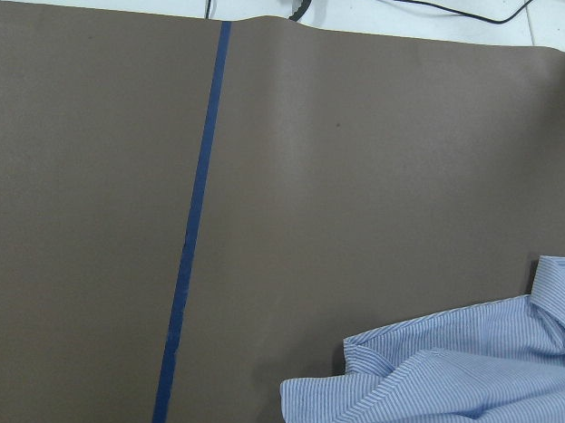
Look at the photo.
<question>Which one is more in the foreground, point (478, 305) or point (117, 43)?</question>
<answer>Point (478, 305) is nearer.</answer>
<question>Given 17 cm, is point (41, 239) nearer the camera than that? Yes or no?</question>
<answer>No.</answer>
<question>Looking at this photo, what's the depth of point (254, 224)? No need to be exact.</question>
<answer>Looks like 36 cm.</answer>
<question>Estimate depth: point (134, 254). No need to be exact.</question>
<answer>Estimated at 34 cm.</answer>
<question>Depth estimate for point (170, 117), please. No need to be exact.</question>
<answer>Its depth is about 39 cm.</answer>
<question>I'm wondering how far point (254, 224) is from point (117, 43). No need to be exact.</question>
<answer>Just about 24 cm.</answer>
